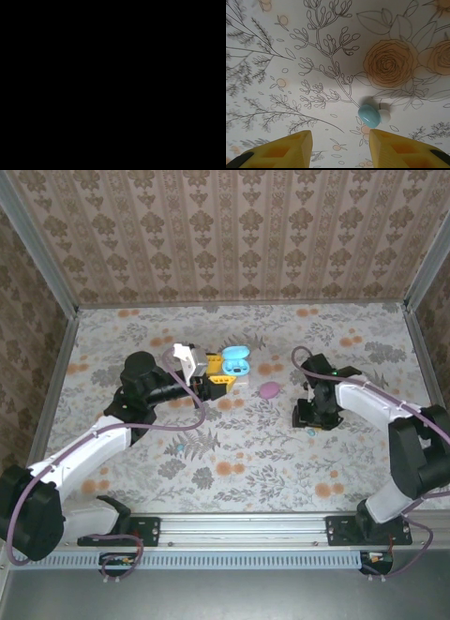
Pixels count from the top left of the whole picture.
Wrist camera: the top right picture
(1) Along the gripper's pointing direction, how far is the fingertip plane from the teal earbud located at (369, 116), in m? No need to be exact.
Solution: 0.02
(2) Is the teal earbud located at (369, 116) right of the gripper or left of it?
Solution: right
